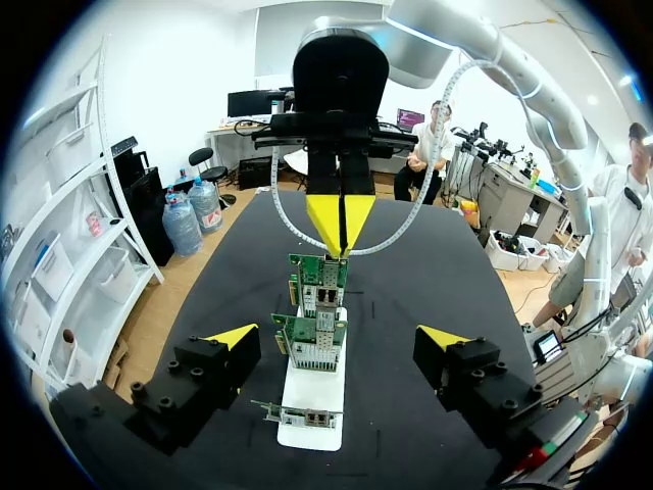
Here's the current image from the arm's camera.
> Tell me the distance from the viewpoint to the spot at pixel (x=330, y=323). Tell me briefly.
Around 0.17 m.
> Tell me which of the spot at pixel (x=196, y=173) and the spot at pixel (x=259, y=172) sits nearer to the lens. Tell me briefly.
The spot at pixel (x=196, y=173), it seems.
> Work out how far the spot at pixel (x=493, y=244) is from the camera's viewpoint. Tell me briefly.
Maybe 1.52 m.
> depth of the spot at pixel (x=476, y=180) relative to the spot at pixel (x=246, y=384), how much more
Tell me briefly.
Just about 1.55 m.
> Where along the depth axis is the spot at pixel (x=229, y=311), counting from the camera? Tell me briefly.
Estimated at 0.32 m.
